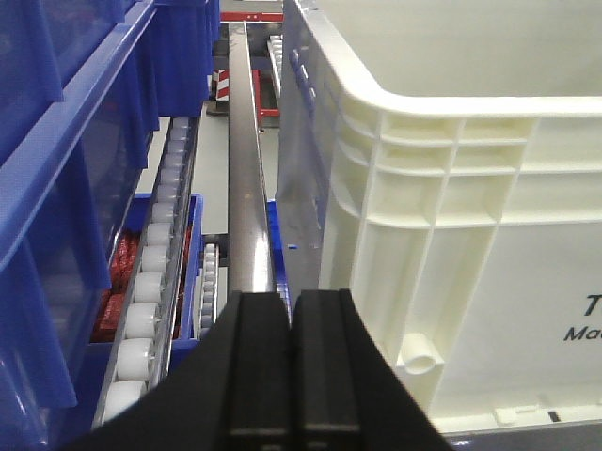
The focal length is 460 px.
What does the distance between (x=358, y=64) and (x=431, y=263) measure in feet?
0.30

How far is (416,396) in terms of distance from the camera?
0.848 feet

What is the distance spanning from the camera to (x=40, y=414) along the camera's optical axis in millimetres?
260

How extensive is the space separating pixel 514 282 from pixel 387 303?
0.06 m

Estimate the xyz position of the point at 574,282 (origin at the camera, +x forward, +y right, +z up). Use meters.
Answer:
(0.226, 0.137, -0.037)

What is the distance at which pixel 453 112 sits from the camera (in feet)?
0.52

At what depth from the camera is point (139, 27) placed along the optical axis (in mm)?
439

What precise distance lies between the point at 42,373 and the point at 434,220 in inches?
8.52

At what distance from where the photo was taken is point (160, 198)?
0.50 metres

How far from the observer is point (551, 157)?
6.91 inches

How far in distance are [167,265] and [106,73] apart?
0.18m

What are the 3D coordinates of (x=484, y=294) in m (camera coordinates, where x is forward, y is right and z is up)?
(0.220, 0.092, -0.042)

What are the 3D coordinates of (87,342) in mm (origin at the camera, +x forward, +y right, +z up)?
(338, -146, -99)

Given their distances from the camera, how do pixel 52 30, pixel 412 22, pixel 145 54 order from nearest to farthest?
1. pixel 52 30
2. pixel 412 22
3. pixel 145 54

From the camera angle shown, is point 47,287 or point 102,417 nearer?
point 47,287

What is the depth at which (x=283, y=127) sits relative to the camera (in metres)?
0.44

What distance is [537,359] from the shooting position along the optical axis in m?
0.27

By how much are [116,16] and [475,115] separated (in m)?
0.37

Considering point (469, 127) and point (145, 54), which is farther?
point (145, 54)

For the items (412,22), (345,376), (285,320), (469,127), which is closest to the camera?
(345,376)

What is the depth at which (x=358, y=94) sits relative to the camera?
16.6 centimetres

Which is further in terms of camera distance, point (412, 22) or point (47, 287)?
point (412, 22)

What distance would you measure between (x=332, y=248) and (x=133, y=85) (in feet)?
1.07
